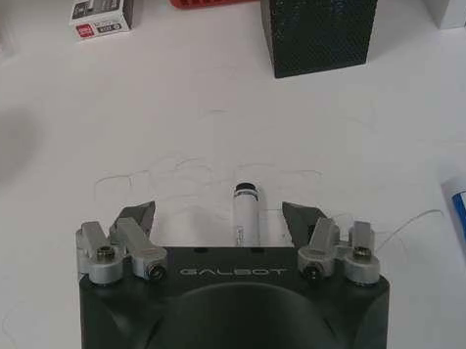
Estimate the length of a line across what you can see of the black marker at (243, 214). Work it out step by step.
Physical size ~ 1.6 cm
Edge pixels: (233, 215), (260, 214)
Size in the image = sqrt((260 - 233)**2 + (215 - 214)**2) = 27 px
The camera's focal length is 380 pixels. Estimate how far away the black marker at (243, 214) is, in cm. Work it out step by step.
Distance from the camera = focal length * physical size / size in the image = 380 * 1.6 / 27 = 22.5 cm
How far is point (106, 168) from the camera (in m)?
0.291
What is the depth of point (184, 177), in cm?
27.2
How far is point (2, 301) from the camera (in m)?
0.246
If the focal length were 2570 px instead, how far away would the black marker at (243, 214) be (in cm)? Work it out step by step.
Distance from the camera = focal length * physical size / size in the image = 2570 * 1.6 / 27 = 152.3 cm
